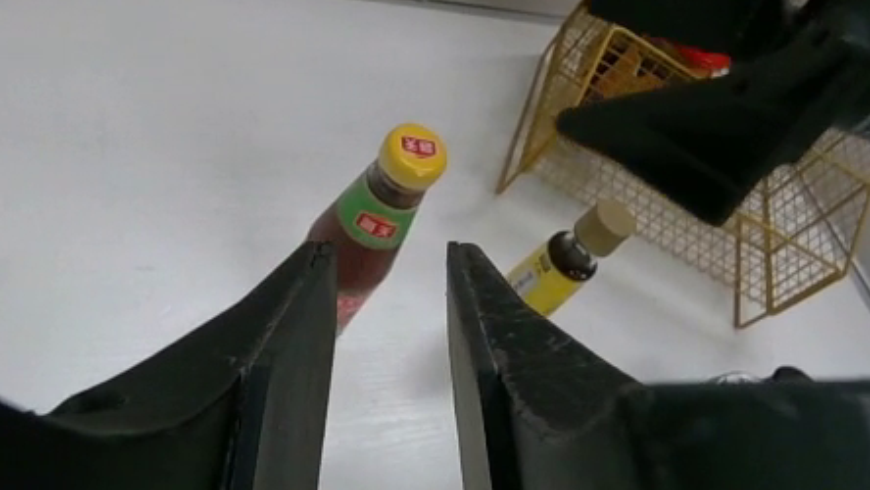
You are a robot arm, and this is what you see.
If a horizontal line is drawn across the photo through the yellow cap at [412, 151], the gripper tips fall below it.
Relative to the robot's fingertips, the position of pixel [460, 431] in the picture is lower.
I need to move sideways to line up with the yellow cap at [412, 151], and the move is 0.1 inches right.
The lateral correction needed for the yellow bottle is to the right.
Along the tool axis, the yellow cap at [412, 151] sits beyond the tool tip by 6.2 inches.
